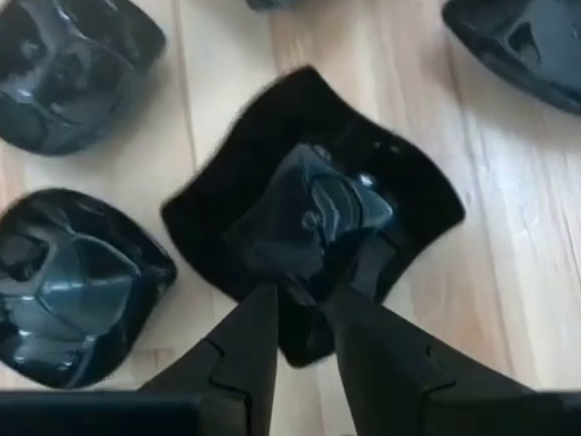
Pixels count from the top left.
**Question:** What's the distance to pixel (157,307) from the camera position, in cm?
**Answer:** 20.5 centimetres.

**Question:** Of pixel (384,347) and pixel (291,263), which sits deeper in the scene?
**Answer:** Pixel (291,263).

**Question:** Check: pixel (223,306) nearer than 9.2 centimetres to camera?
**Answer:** No.

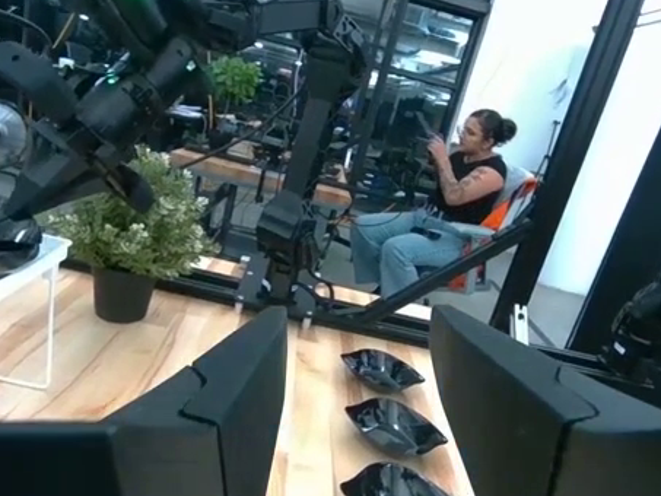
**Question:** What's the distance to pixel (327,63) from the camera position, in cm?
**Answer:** 63.6 centimetres.

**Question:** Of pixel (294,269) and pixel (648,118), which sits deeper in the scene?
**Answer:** Pixel (648,118).

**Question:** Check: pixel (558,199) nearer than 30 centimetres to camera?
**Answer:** No.

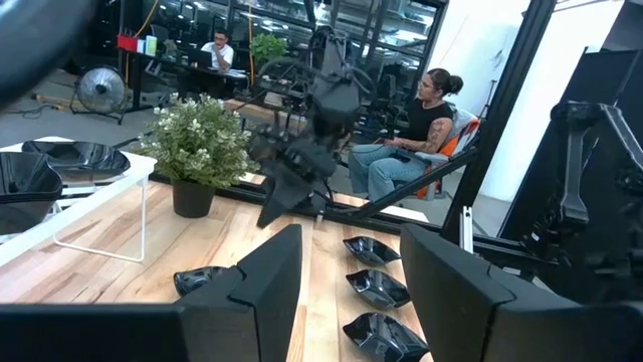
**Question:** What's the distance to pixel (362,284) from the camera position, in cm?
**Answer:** 51.7 centimetres.

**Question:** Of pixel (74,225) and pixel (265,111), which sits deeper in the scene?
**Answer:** Pixel (265,111).

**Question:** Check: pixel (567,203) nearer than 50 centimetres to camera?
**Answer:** No.

